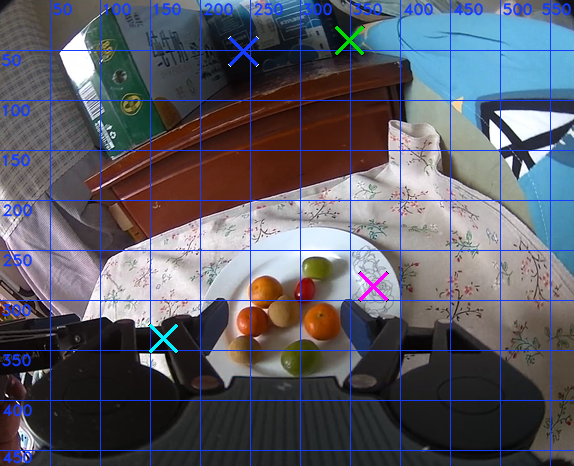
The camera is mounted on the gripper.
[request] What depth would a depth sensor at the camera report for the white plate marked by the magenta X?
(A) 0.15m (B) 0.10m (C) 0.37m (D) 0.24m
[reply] D
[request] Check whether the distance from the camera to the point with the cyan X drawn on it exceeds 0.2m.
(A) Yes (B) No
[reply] B
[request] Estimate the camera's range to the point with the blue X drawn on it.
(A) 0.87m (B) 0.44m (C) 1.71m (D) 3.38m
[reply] B
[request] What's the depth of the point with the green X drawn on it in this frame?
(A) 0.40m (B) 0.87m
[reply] A
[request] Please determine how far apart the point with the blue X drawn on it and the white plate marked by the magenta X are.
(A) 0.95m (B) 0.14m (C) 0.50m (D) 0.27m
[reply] C
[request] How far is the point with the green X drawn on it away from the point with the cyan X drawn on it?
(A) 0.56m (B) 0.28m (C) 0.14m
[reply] A
